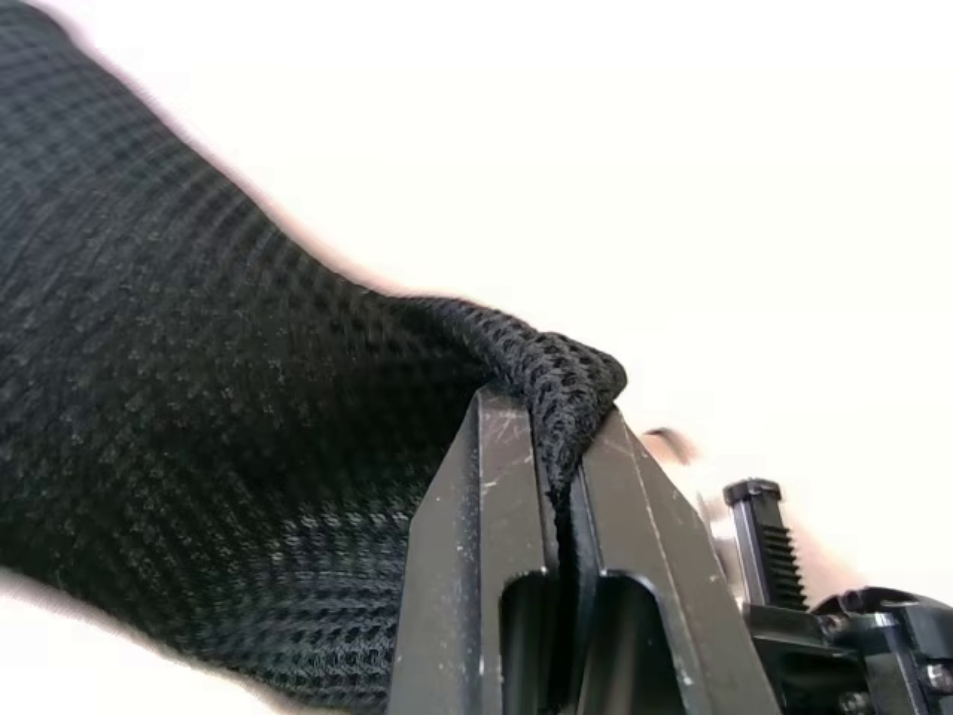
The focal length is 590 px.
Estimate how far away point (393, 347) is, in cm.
9.3
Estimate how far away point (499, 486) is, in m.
0.063
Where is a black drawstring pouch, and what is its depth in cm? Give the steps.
Location: (225, 493)
Opposite edges: (72, 595), (289, 237)
Apparent size = sqrt((289 - 72)^2 + (595 - 237)^2) = 419 px
Real size ≈ 6.1 cm
Depth = focal length * real size / apparent size = 590 * 6.1 / 419 = 8.6 cm
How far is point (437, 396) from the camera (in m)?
0.093
